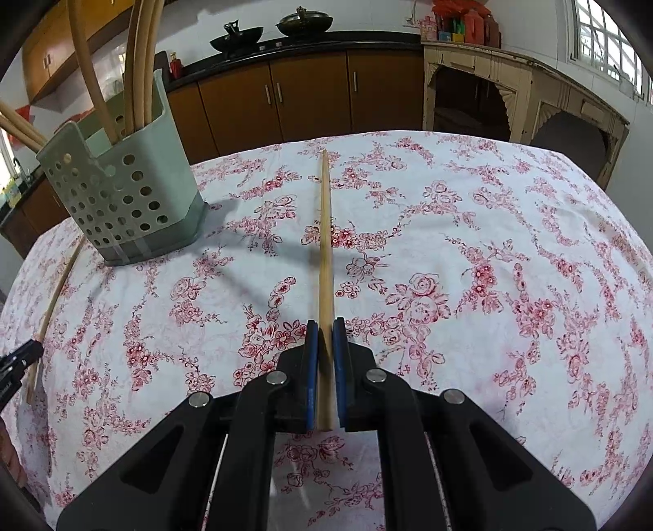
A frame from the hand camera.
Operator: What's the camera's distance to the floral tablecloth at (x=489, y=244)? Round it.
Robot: Looks like 0.16 m.
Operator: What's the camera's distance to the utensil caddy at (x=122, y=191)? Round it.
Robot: Looks like 0.14 m.
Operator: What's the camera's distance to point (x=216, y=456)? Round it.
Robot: Looks like 0.05 m.
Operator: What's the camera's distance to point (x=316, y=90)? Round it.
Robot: Looks like 1.04 m.
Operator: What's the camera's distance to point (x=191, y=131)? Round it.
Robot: Looks like 1.10 m.
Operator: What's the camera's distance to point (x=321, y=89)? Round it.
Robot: Looks like 1.04 m.
